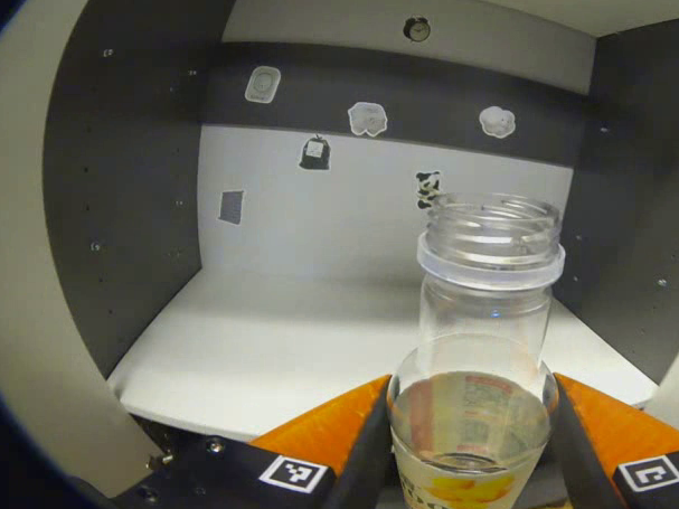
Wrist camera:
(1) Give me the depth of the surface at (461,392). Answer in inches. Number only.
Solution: 4.0
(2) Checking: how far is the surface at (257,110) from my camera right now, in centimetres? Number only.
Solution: 38.7
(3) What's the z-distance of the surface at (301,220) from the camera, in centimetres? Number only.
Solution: 43.8
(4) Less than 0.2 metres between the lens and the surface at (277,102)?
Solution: no
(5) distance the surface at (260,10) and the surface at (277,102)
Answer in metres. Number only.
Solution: 0.140
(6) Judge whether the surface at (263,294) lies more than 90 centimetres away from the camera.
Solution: no
